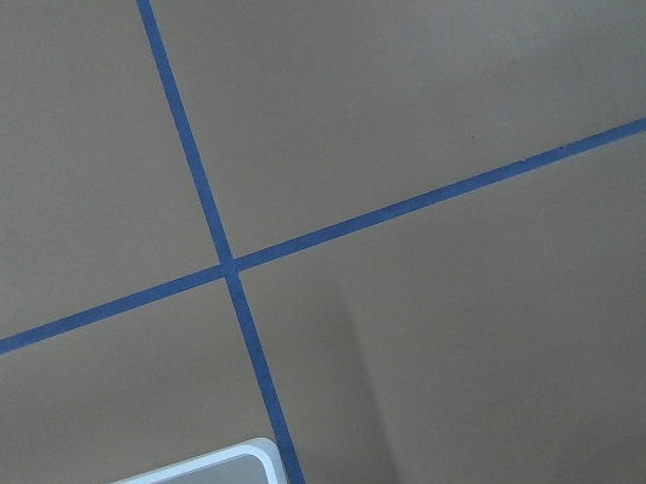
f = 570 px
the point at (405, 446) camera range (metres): 0.385
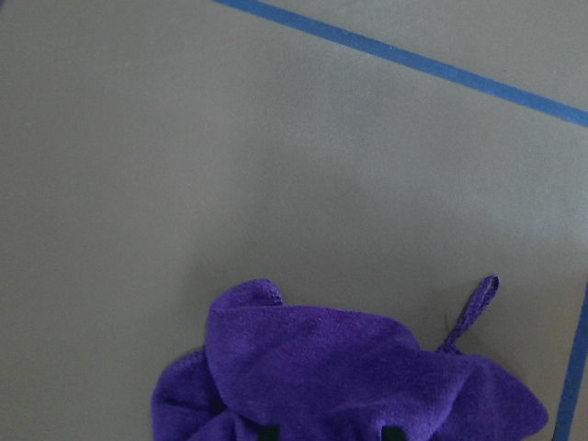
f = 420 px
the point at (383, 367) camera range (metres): 0.203
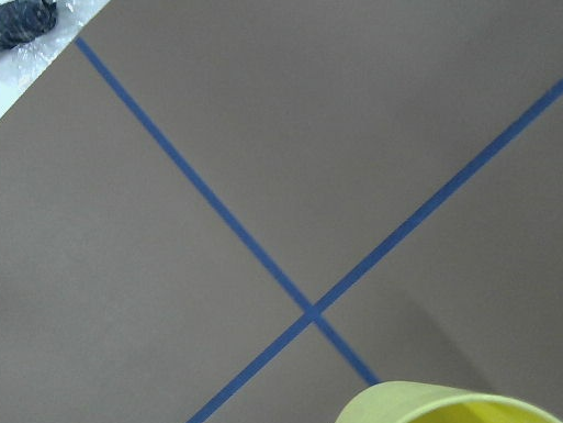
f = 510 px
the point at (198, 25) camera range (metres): 0.528
